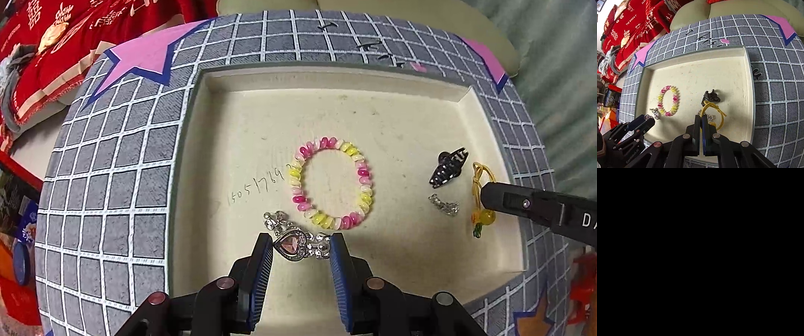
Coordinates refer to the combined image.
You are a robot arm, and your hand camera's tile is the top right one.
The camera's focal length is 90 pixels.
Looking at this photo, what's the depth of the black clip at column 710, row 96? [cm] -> about 15.8 cm
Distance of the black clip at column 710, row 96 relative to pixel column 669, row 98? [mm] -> about 106 mm
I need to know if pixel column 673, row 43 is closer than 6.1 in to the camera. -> no
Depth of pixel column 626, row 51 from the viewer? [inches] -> about 36.1 in
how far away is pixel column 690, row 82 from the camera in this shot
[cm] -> about 20.6 cm
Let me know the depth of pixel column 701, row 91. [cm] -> about 18.8 cm
